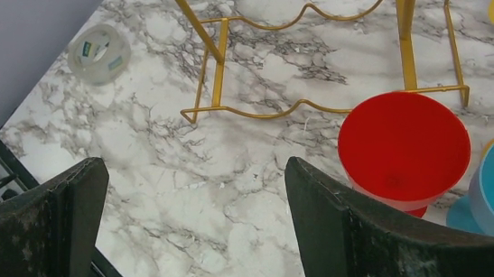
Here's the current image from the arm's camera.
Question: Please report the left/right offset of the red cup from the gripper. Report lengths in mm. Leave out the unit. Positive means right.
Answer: 167

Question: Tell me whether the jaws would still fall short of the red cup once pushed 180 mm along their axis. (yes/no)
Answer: no

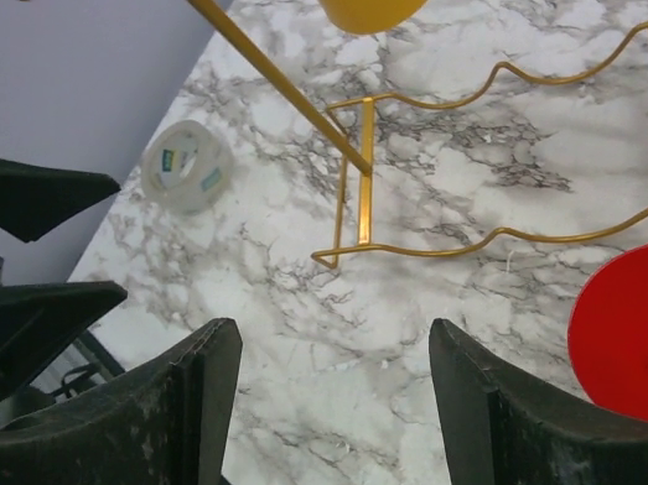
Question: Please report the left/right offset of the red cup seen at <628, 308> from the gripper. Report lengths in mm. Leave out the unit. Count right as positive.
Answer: 142

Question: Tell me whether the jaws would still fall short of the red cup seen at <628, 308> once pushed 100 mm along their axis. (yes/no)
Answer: no

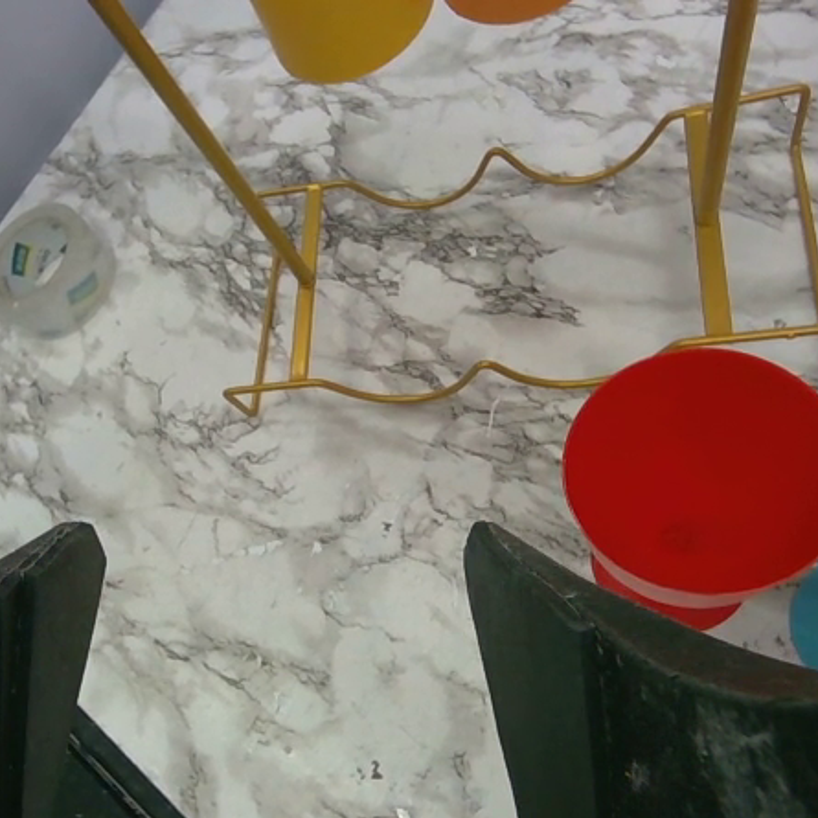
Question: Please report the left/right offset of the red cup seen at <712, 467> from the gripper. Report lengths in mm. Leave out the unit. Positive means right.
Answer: 162

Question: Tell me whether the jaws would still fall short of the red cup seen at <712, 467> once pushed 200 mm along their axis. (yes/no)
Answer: no

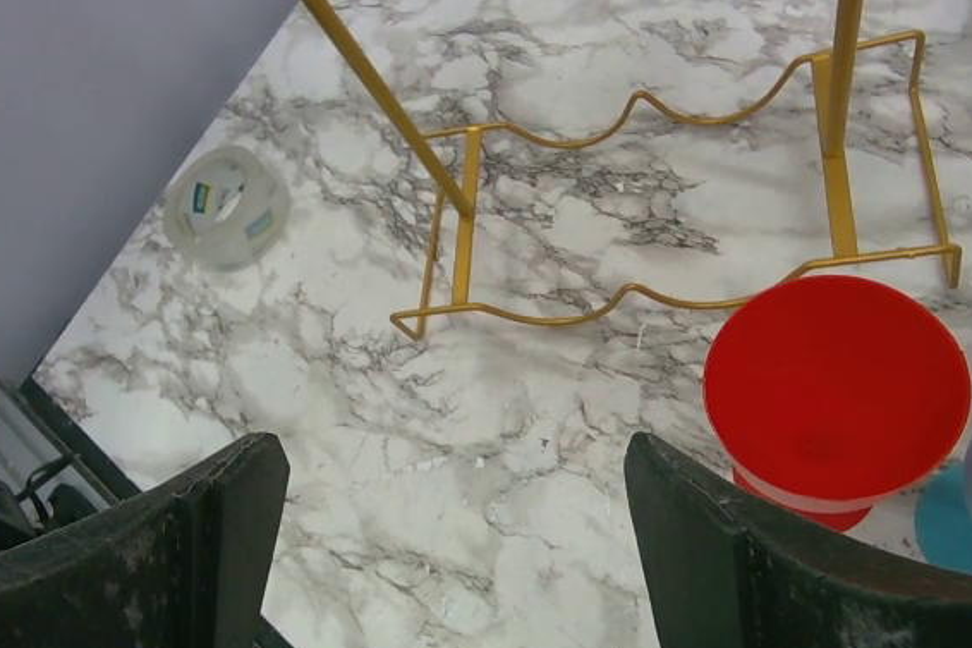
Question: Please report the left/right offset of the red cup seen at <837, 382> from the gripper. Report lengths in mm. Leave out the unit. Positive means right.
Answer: 157

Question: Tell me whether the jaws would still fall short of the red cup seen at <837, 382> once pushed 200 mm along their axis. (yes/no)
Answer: no

